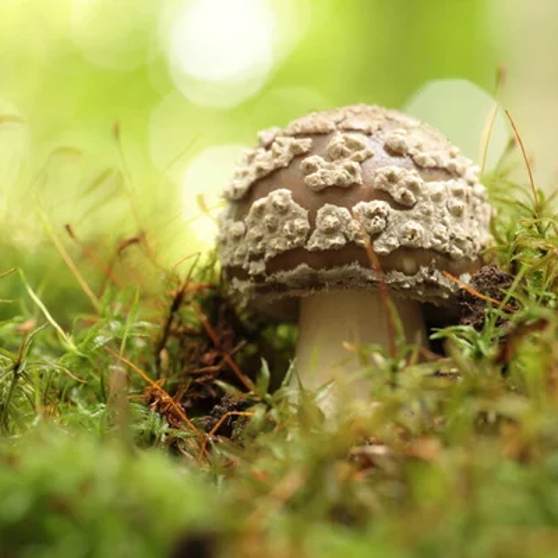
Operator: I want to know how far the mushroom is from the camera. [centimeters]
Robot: Roughly 20.3 cm
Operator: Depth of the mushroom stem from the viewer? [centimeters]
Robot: Roughly 20.8 cm
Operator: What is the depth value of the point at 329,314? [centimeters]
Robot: Roughly 22.0 cm
